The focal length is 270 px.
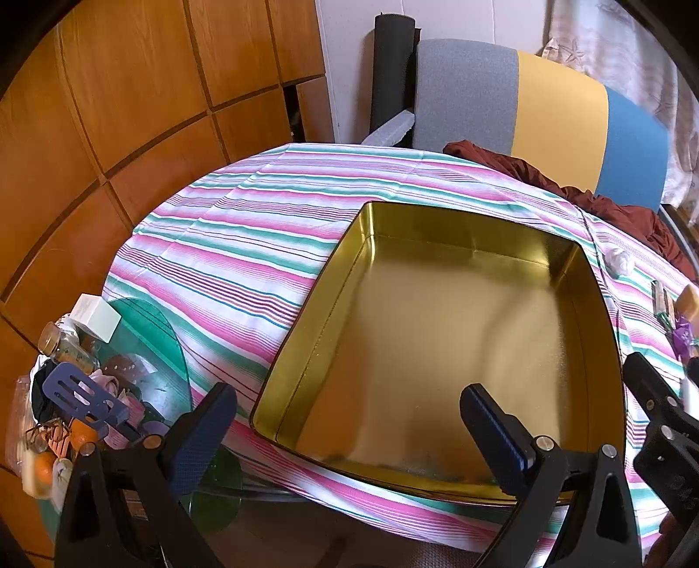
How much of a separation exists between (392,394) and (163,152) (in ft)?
2.50

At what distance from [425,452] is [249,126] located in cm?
100.8

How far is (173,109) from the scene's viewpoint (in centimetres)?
45.6

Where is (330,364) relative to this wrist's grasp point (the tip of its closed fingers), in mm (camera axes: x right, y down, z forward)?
(-15, 18, 101)

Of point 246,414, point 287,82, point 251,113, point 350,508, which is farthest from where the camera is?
point 287,82

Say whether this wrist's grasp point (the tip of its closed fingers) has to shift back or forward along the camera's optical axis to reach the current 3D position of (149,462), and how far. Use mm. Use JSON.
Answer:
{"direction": "back", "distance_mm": 80}

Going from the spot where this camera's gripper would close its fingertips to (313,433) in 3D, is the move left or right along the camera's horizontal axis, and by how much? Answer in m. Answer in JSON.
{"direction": "left", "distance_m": 0.026}

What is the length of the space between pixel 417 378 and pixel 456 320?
72mm

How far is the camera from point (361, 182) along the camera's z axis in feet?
1.41

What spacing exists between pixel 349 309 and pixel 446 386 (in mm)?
119

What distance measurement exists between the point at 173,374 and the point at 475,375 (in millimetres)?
306

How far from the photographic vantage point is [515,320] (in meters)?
0.23

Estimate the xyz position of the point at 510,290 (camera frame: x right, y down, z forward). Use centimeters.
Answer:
(18.0, -1.6, 25.8)

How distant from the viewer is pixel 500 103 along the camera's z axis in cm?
61.7

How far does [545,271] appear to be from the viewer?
26.7 cm

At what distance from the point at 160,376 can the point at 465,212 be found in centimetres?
39.6

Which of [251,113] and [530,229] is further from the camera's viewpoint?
[251,113]

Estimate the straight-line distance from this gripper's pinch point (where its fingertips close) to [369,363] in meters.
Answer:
0.10

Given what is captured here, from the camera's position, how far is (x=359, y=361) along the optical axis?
23.1 cm

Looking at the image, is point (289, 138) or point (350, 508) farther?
point (289, 138)

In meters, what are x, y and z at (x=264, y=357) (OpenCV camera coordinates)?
(-0.078, 0.050, 0.241)

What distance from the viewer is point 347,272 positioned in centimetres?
28.9

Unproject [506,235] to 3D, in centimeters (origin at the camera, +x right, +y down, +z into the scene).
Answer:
(18.8, -8.2, 26.8)

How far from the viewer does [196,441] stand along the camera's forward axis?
0.07 meters

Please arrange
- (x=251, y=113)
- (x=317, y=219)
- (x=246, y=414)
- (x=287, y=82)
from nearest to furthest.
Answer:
(x=246, y=414)
(x=317, y=219)
(x=251, y=113)
(x=287, y=82)

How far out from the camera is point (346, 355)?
236 mm
